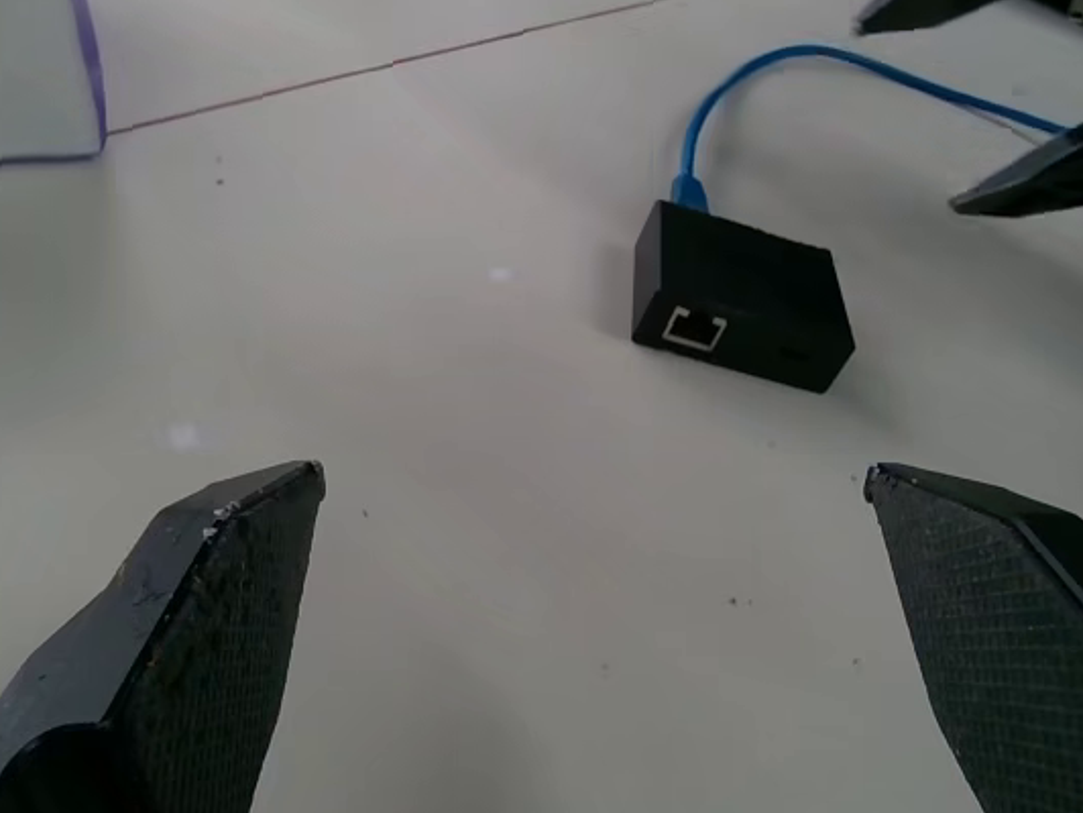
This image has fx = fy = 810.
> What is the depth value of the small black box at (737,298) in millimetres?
Seen from the camera, the small black box at (737,298) lies at a depth of 203 millimetres.
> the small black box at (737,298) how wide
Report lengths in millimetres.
To grasp the small black box at (737,298), the gripper must open about 57 millimetres.
